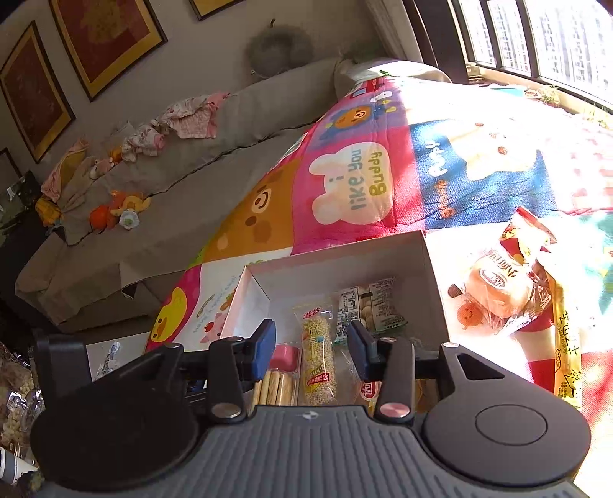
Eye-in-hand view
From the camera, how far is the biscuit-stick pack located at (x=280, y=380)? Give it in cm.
The distance from the camera to the biscuit-stick pack located at (x=280, y=380) is 24.6 cm.
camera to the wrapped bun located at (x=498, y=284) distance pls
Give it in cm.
Along the camera's viewing axis, the wrapped bun located at (x=498, y=284) is 21.4 cm out.
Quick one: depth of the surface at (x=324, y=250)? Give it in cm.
Along the camera's viewing axis, the surface at (x=324, y=250) is 28.7 cm out.
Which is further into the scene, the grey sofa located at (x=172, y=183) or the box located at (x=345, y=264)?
Measured from the camera, the farther of the grey sofa located at (x=172, y=183) and the box located at (x=345, y=264) is the grey sofa.
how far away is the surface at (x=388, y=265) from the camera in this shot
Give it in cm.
Judging by eye, the surface at (x=388, y=265) is 28.4 cm from the camera.
